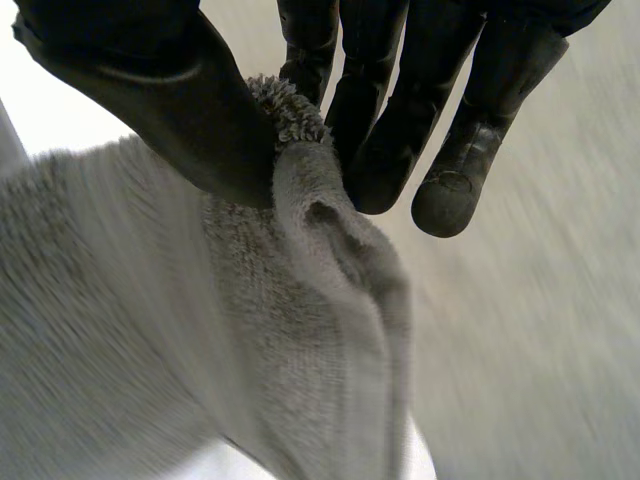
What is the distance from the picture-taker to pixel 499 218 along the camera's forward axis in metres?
0.514

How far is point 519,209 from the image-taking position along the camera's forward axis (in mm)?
503

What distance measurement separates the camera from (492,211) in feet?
1.694

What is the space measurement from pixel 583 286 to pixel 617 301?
0.039 meters

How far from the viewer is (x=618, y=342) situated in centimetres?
47.1

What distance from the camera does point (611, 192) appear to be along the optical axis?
461mm

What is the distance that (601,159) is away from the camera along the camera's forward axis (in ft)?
1.537

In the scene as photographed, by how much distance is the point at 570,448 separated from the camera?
19.77 inches

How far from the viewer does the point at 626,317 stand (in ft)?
1.529

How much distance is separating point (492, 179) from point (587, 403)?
306mm

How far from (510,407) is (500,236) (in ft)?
0.762

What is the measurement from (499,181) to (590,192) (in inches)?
4.01

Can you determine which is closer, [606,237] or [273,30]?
[606,237]

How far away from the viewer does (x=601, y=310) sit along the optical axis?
475 mm

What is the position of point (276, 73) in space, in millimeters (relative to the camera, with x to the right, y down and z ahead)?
(-64, -261, 628)

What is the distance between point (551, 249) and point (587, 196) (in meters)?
0.075

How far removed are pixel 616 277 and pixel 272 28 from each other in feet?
1.953

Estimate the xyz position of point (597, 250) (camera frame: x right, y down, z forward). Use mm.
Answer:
(340, 17, 472)

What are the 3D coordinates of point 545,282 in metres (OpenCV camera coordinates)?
(0.292, 0.058, 0.498)
